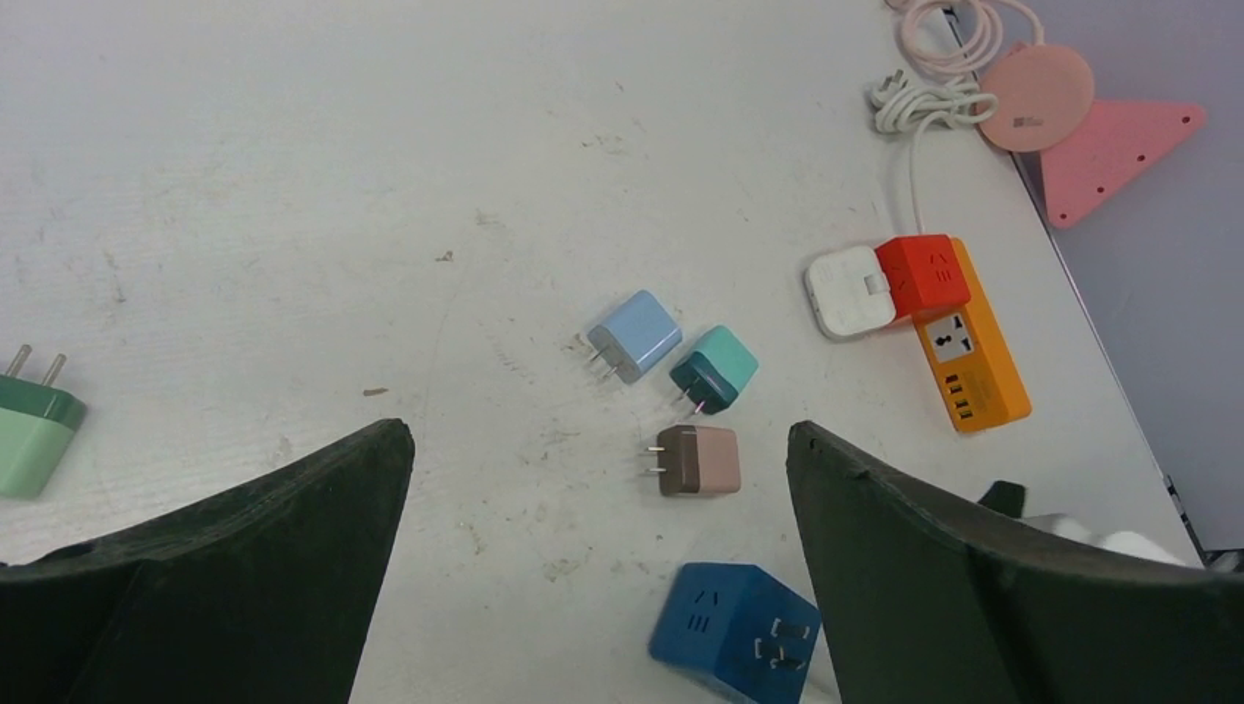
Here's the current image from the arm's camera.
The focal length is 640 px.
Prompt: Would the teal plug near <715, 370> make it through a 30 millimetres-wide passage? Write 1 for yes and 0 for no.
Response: 0

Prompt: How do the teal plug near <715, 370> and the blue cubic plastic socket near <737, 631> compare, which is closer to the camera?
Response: The blue cubic plastic socket.

